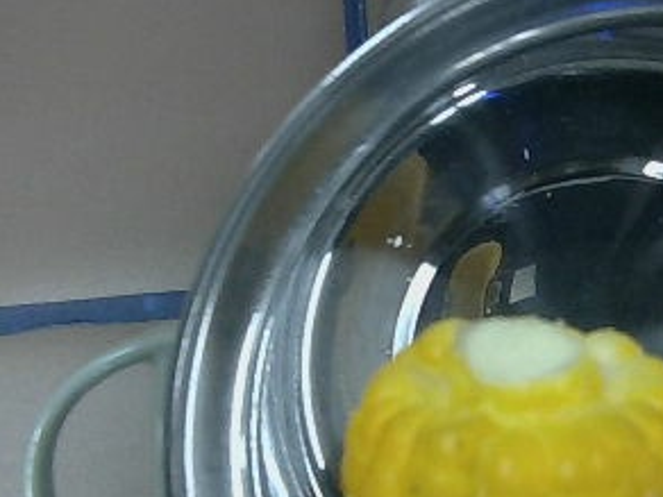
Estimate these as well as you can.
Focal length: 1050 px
camera-to-point (328, 457) distance ... 31 centimeters
range delta point (12, 486) minus point (457, 182) ... 7 centimeters
sensor-to-point (98, 484) distance ... 39 centimeters
measured depth of point (44, 405) ... 39 centimeters
camera range to point (101, 23) ... 37 centimeters
Euclidean distance point (457, 182) to point (101, 23) ... 14 centimeters
